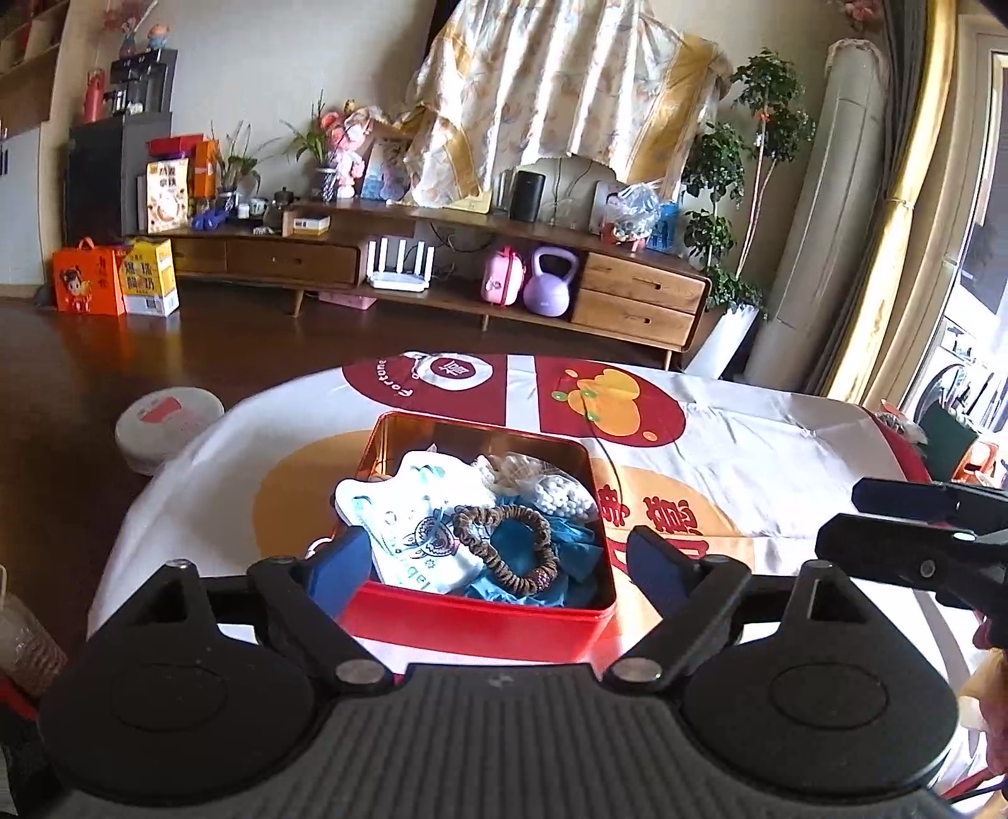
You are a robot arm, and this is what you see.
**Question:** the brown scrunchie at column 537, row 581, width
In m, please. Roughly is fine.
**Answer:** about 0.07 m

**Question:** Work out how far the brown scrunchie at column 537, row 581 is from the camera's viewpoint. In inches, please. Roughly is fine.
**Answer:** about 11 in

